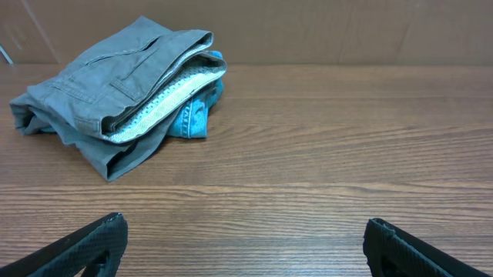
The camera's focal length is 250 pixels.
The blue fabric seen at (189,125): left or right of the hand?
Left, that's it.

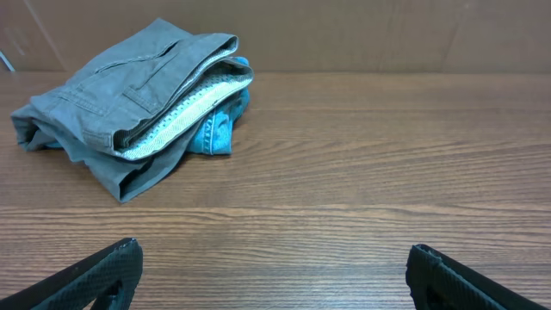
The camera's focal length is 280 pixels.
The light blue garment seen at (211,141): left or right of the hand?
Left, that's it.

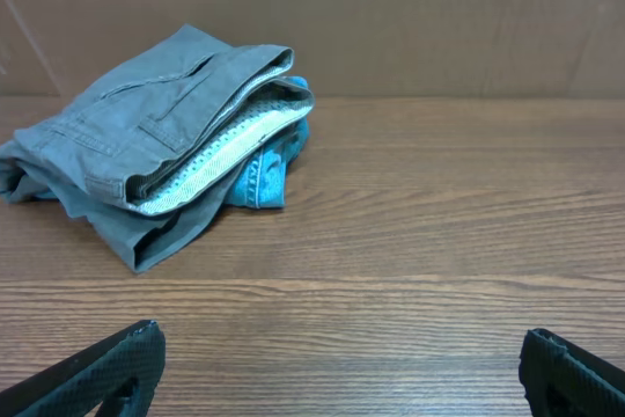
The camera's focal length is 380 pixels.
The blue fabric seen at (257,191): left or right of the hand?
Left, that's it.

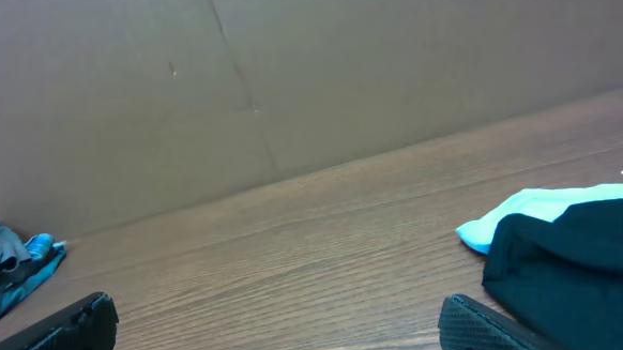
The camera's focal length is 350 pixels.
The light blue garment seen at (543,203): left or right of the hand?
Right, that's it.

